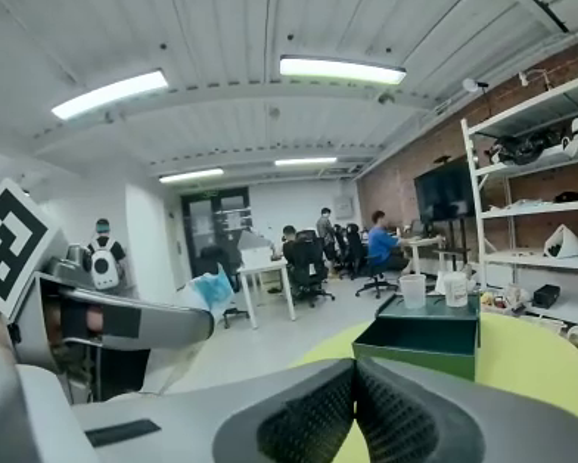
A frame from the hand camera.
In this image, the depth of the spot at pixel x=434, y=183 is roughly 2.6 m.
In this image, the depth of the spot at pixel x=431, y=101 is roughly 2.8 m.
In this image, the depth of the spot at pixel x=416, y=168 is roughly 3.6 m.
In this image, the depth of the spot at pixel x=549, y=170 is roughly 1.2 m.
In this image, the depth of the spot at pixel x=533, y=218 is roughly 1.5 m.
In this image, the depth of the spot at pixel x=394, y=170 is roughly 4.3 m.
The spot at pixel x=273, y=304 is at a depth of 3.9 m.
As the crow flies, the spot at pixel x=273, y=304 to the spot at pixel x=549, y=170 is 4.3 m.
